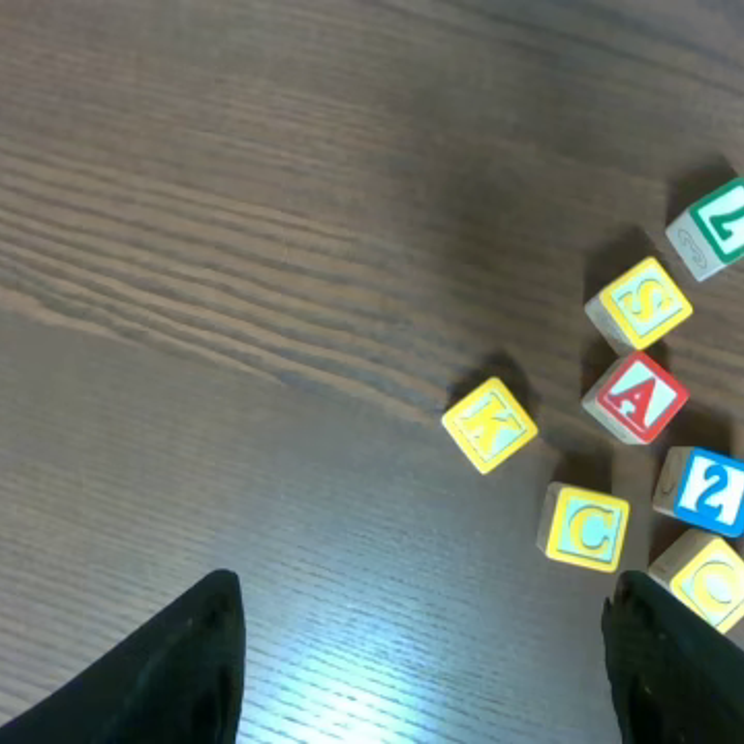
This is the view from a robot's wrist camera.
Would the gripper need to travel left to come in line with the yellow cube seen at 699,569, which stays still?
[A] No
[B] Yes
Answer:
[A]
Would a 61 mm forward shift leave the gripper's fingertips short of the yellow cube seen at 699,569?
[A] Yes
[B] No
Answer:
[A]
